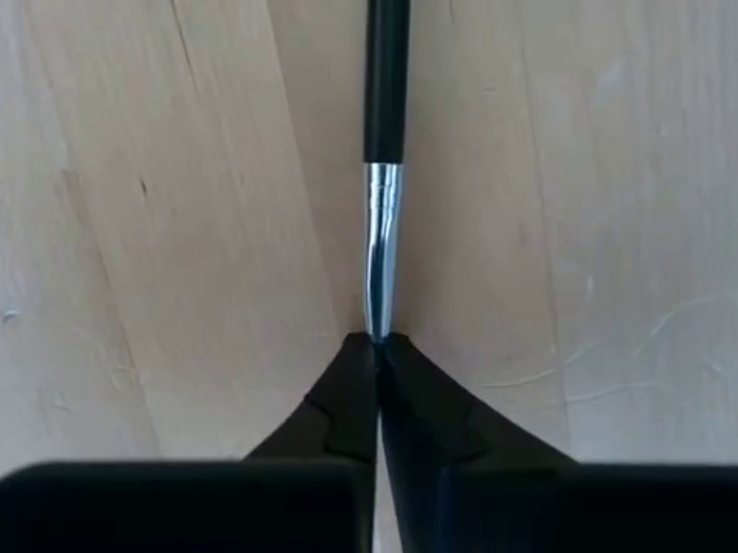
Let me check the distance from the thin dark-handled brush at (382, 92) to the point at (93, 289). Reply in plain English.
Straight-line distance, the thin dark-handled brush at (382, 92) to the point at (93, 289): 6.7 centimetres.

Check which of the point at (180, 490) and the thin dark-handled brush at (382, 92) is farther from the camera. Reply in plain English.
Comparing the point at (180, 490) with the thin dark-handled brush at (382, 92), the object at greater depth is the thin dark-handled brush at (382, 92).

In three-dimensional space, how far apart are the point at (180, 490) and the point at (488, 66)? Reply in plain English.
The distance separating the point at (180, 490) and the point at (488, 66) is roughly 8.0 centimetres.

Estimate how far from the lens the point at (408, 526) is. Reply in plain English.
The point at (408, 526) sits 8.2 centimetres from the camera.

